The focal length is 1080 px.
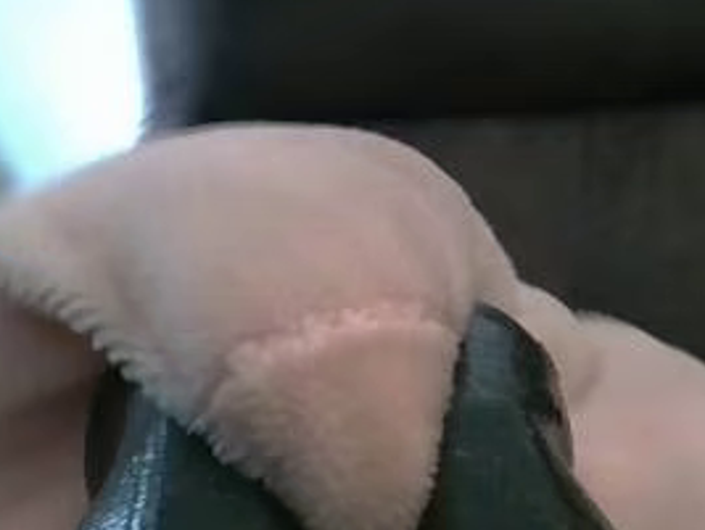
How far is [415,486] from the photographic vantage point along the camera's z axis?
63mm

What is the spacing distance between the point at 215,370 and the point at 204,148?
0.086 ft

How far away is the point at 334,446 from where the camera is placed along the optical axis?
0.201 feet

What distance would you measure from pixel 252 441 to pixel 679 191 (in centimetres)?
79.0

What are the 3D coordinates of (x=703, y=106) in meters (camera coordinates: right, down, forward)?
(0.258, -0.118, 0.826)

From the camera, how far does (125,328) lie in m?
0.070

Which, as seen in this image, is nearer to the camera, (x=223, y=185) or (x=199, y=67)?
(x=223, y=185)

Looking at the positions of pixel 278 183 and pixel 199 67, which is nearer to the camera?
pixel 278 183

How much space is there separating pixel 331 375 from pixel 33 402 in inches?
1.57

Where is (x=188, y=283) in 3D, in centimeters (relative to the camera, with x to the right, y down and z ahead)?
(-1.1, 0.1, 6.8)

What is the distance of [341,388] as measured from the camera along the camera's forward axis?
63 millimetres

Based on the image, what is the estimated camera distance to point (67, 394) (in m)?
0.090

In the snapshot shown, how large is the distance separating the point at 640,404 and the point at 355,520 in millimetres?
62

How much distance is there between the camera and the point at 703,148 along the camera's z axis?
0.818 m

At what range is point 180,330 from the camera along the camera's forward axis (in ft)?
0.215

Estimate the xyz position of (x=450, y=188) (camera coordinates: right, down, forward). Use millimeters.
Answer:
(9, -7, 99)

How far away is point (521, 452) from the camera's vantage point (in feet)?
0.216

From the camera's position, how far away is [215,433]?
0.063 m
